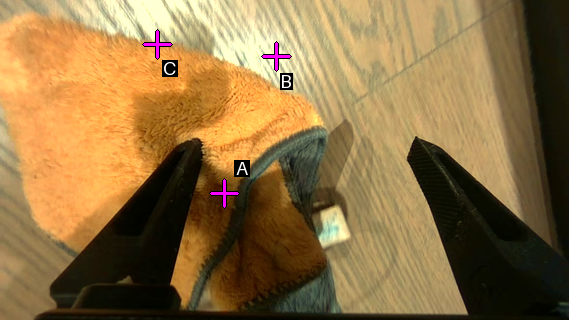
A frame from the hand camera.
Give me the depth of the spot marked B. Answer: 15.4 centimetres
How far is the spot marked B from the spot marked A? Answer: 8.0 centimetres
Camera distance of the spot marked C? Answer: 12.1 centimetres
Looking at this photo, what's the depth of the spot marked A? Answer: 12.5 centimetres
